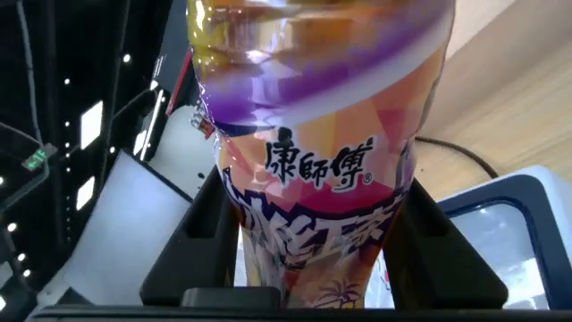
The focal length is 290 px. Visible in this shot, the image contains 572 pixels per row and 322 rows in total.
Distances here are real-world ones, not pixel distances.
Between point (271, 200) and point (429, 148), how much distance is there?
361 mm

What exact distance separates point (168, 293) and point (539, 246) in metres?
0.162

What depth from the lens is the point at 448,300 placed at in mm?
64

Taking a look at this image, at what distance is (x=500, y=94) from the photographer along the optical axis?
12.53 inches

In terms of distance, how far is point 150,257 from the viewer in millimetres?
694

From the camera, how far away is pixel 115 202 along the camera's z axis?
2.065 ft

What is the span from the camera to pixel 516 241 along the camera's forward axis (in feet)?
0.482

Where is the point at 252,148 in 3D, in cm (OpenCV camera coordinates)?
(-0.7, -0.3, 6.8)

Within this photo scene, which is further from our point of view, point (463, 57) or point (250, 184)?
point (463, 57)

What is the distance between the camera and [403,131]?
6.6 cm

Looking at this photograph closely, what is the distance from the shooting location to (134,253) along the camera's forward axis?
27.29 inches

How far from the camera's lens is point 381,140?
2.55 inches

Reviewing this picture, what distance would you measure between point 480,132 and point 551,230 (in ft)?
0.696

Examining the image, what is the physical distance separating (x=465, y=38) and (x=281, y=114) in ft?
1.385

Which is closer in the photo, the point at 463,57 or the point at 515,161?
the point at 515,161

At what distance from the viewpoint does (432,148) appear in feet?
1.231

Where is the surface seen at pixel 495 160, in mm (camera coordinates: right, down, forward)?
(200, -1, 278)

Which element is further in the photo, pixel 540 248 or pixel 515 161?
pixel 515 161

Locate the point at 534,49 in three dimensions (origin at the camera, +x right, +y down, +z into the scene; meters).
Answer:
(0.265, -0.118, 0.311)

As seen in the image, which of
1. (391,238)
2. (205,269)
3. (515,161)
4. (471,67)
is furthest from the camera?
(471,67)

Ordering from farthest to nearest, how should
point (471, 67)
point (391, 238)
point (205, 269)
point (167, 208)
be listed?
point (167, 208) → point (471, 67) → point (391, 238) → point (205, 269)

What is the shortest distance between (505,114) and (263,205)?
322mm

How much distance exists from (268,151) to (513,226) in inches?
6.02
